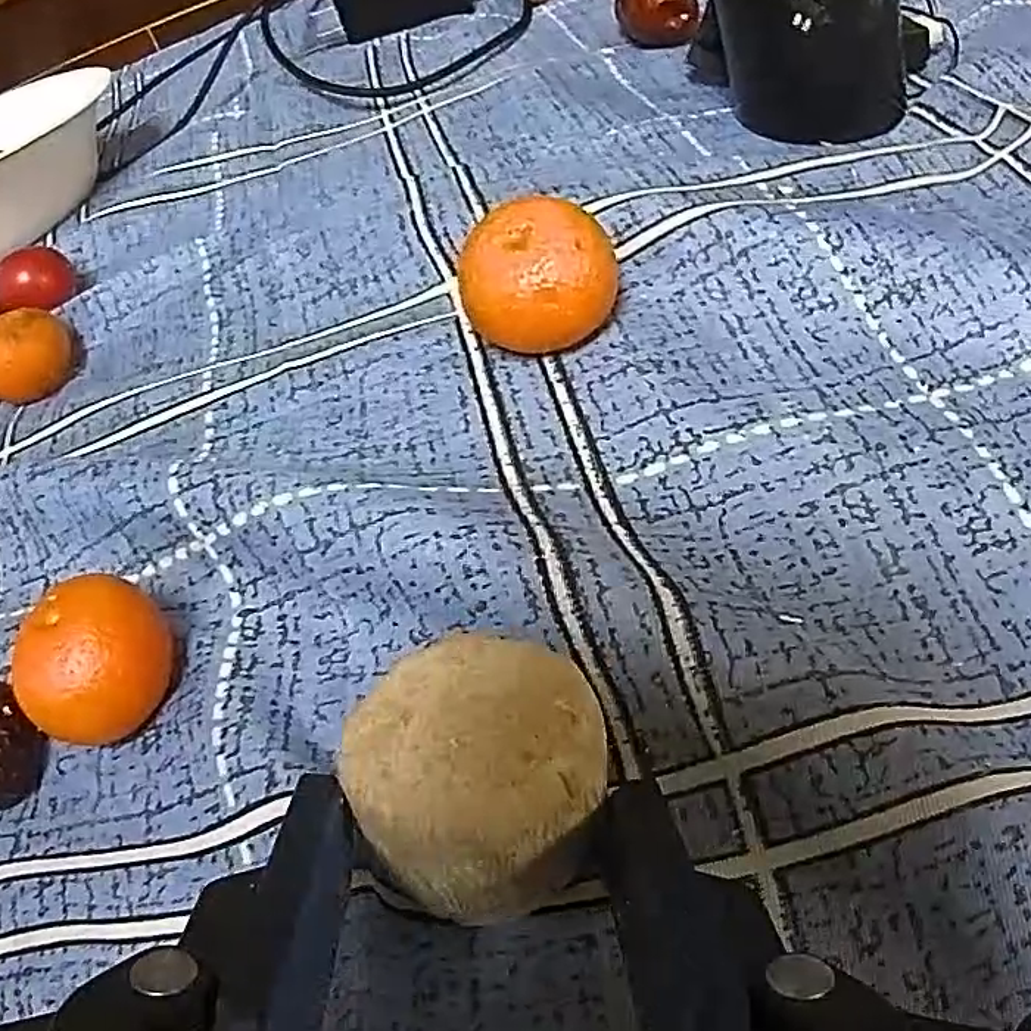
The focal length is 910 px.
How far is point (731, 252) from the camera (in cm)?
19.8
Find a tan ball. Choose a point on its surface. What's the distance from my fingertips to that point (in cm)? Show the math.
Where the fingertips would meet: at (476, 815), depth ≈ 12.9 cm
Tan ball: at (473, 769), depth ≈ 10.9 cm
Forward = object depth − fingertip depth = 10.9 − 12.9 = -2.0 cm
Right of the fingertips ≈ -0.1 cm
Down from the fingertips ≈ -1.2 cm
Distance = √(forward² + right² + down²) = √((-2.0)² + (-0.1)² + (-1.2)²) = 2.3 cm
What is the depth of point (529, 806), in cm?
10.8
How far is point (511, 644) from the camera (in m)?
0.12
